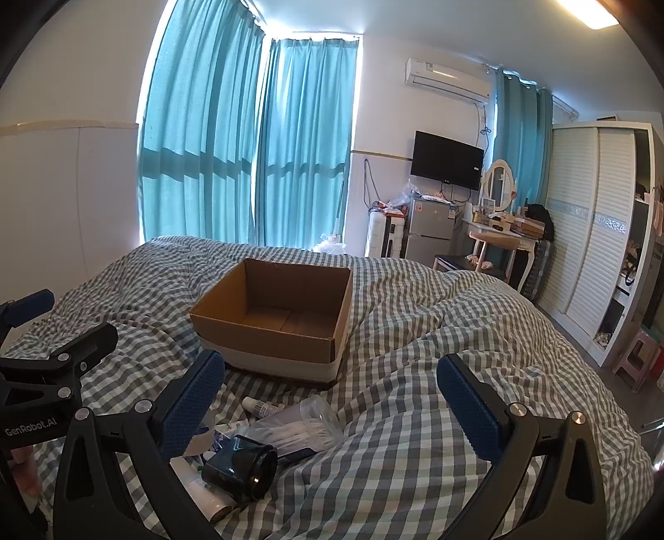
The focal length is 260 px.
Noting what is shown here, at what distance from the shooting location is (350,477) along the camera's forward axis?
0.154 m

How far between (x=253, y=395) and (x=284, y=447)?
136 millimetres

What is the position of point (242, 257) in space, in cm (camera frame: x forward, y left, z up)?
(76.4, 27.8, 6.5)

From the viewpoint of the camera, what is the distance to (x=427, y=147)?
6.641ft

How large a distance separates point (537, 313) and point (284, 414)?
0.640 m

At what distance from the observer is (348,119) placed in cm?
215.4

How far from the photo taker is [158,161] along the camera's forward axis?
39.10 inches

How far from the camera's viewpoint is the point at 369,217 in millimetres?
2259

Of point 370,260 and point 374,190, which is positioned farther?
point 374,190

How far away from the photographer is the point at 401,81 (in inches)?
72.76

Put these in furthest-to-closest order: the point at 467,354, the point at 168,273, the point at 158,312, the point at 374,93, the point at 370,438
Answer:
the point at 374,93 > the point at 168,273 > the point at 158,312 > the point at 467,354 > the point at 370,438

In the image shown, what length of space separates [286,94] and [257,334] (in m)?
2.585

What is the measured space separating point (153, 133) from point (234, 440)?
4.447 feet

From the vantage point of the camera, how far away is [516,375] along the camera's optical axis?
0.874 feet

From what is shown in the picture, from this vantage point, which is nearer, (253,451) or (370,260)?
(253,451)

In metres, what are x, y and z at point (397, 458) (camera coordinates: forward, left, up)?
(0.162, -0.052, -0.142)

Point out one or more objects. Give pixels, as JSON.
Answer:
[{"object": "pink stool", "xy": [639, 353]}]

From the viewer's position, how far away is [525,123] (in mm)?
1778
